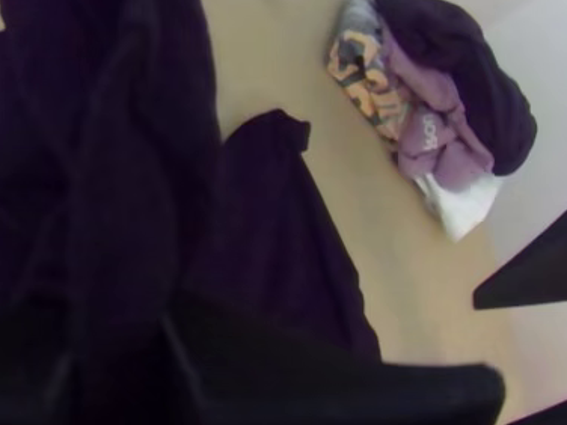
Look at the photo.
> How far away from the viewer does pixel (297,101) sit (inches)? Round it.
21 in
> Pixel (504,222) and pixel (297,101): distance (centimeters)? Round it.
177 cm
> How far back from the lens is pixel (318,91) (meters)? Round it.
0.57 m
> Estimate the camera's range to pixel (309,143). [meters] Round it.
0.54 m
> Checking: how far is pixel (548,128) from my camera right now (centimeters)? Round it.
183 cm
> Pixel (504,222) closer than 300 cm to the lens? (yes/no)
Yes
